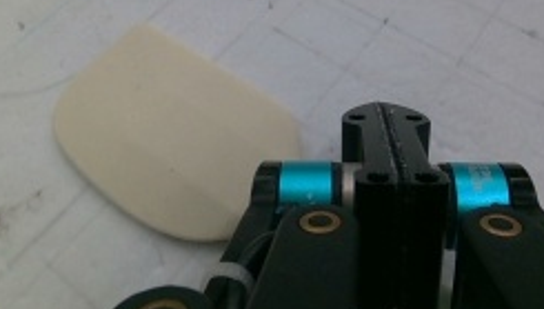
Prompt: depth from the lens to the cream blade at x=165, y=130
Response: About 4.9 inches.

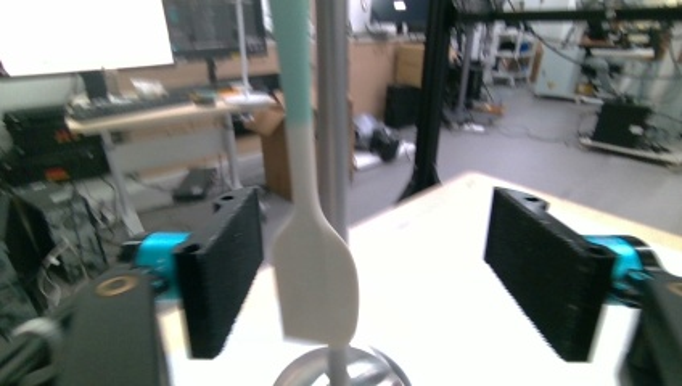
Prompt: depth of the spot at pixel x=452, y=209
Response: About 26.5 inches.

